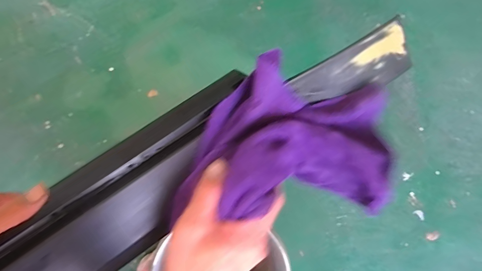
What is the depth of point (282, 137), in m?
0.31
